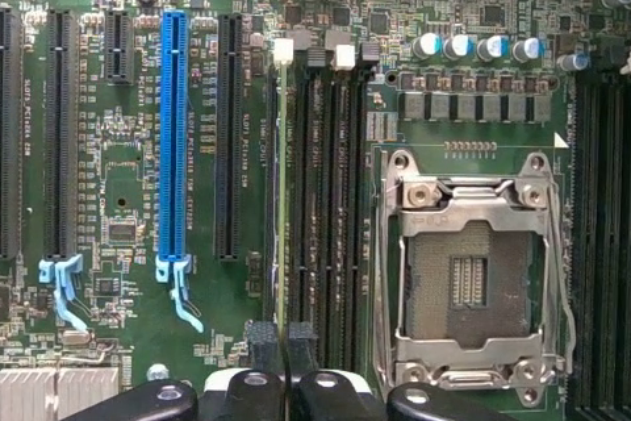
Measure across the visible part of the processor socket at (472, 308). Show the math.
Physical size ~ 8.4 cm
Opposite edges: (471, 389), (475, 177)
Apparent size = sqrt((475 - 471)**2 + (389 - 177)**2) = 212 px
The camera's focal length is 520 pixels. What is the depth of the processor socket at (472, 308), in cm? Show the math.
Depth = focal length * physical size / apparent size = 520 * 8.4 / 212 = 20.6 cm
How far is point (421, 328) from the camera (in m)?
0.203
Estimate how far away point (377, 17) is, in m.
0.203
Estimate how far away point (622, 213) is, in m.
0.210
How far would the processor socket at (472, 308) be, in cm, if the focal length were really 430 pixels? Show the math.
Depth = focal length * physical size / apparent size = 430 * 8.4 / 212 = 17.0 cm
